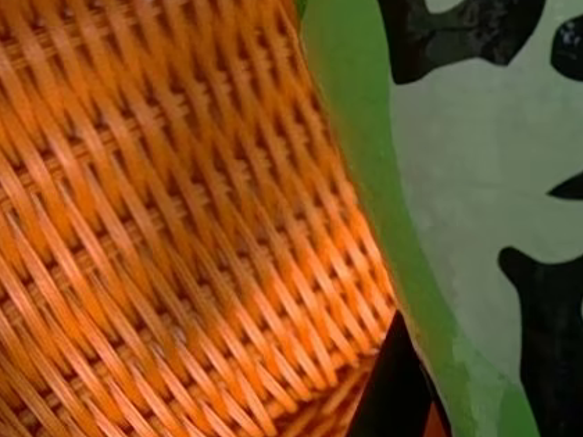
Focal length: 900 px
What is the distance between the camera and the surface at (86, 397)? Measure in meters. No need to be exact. 0.21 m, roughly.
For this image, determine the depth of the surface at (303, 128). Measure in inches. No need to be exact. Around 9 in.
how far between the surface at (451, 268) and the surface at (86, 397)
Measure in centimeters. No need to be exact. The distance is about 16 cm.
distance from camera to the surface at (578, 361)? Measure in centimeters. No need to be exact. That's 6 cm.
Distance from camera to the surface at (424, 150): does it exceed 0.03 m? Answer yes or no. yes
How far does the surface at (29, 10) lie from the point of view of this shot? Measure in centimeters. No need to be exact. The depth is 18 cm.
